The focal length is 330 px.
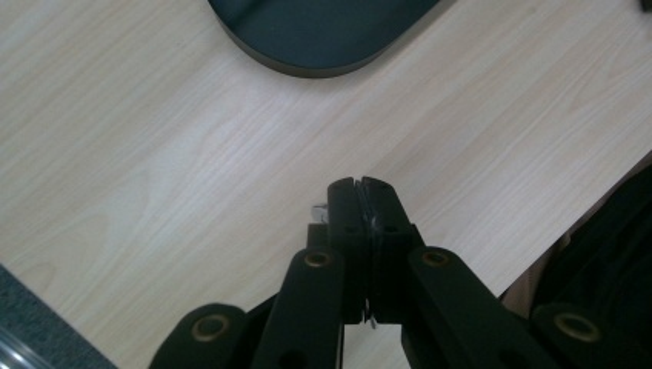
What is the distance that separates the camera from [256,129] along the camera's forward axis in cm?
23.7

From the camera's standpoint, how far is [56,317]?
23.7 cm

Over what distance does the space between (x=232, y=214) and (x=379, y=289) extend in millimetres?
176

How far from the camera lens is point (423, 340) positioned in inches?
2.69

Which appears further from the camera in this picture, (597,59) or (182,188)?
(597,59)

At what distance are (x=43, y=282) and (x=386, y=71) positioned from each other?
0.930 feet

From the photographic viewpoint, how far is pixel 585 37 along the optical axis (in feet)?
0.842

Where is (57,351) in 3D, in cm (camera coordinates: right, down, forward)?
(-19.1, 11.9, 23.6)

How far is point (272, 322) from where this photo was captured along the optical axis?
0.055 meters

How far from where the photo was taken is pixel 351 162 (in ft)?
0.805

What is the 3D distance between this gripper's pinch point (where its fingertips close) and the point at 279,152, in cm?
13.7

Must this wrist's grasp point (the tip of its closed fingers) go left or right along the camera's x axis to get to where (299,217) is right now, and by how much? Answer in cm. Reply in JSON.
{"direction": "left", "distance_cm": 2.9}

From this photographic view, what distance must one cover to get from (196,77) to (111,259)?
14.0cm

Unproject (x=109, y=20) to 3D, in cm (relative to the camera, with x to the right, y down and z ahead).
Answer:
(-14.5, -11.0, 22.2)

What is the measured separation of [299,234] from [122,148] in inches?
5.36

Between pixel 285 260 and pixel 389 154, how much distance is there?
11.0cm

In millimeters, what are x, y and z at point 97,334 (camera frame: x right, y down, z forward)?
(-163, 107, 236)

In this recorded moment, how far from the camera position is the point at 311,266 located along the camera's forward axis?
0.070 m

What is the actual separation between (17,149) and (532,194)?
14.67 inches

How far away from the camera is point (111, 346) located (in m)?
0.238

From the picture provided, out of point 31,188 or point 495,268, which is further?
point 495,268

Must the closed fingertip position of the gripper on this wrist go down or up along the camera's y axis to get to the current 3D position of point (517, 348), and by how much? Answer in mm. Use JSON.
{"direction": "down", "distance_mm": 16}

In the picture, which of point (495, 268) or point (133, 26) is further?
point (495, 268)

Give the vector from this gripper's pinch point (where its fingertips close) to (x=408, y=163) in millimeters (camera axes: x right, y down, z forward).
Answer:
(52, -23, 136)

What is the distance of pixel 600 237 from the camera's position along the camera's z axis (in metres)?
0.322
